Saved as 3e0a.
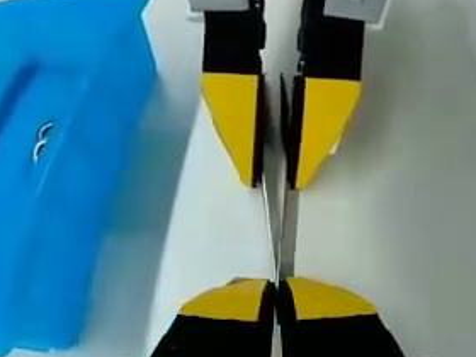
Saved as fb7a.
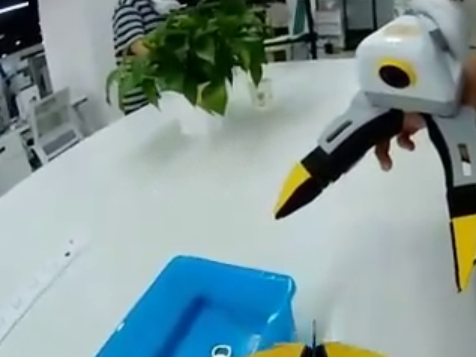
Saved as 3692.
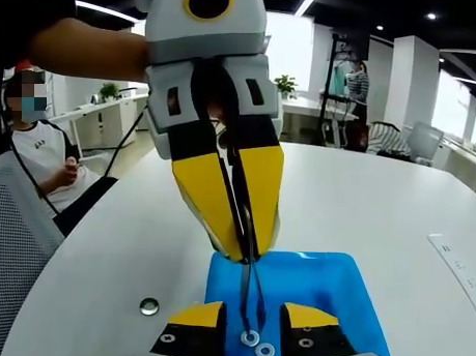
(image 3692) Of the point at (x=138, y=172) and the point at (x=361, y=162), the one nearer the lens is the point at (x=138, y=172).
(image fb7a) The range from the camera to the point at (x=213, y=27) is 61.2 centimetres.
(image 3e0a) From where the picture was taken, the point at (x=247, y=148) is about 13.3 centimetres away.
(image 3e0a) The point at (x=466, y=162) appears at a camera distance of 14.4 centimetres.
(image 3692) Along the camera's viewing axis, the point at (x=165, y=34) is 10.8 centimetres out.
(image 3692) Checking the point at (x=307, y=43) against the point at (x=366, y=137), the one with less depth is the point at (x=366, y=137).
